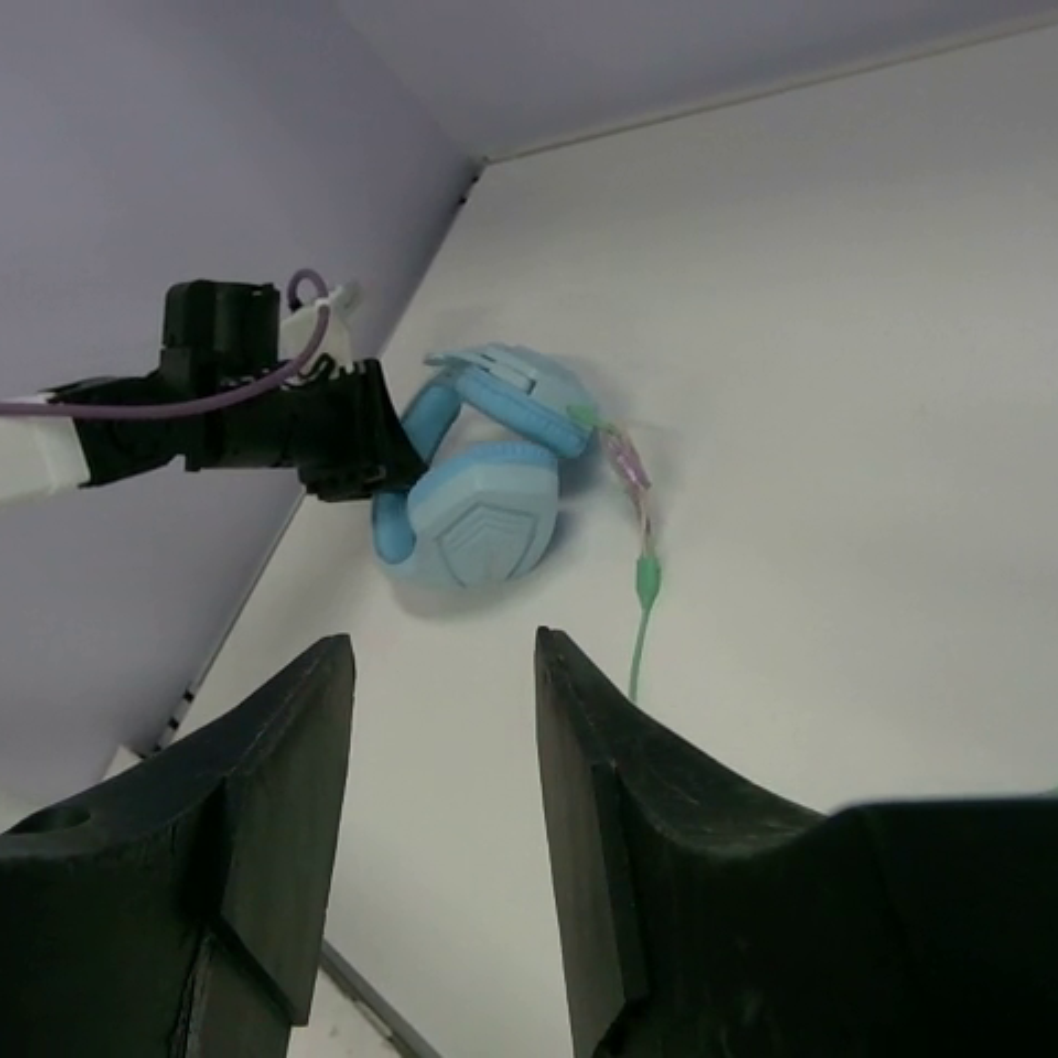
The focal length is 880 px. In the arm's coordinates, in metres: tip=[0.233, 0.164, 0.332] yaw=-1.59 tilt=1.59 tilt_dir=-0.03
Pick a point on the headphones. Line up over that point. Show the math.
Headphones: at (477, 519)
Going straight down, the gripper lands at: (974, 992)
Gap right in the image ≈ -0.175 m
Gap up in the image ≈ 0.289 m
Image right, in the arm's axes = (cos(yaw), sin(yaw)) = (cos(-1.59), sin(-1.59)) = (-0.019, -1.000)
Image up, in the arm's axes = (-sin(yaw), cos(yaw)) = (1.000, -0.019)
Move = gap right * image right + gap up * image up = -0.175 * (-0.019, -1.000) + 0.289 * (1.000, -0.019) = (0.292, 0.170) m
Target = tip + move = (0.233, 0.164) + (0.292, 0.170) = (0.525, 0.334) m
Length of the move = sqrt(0.292^2 + 0.170^2) = 0.338 m
Lined up before the move (within 0.02 m)? 0.338 >= 0.02, so no
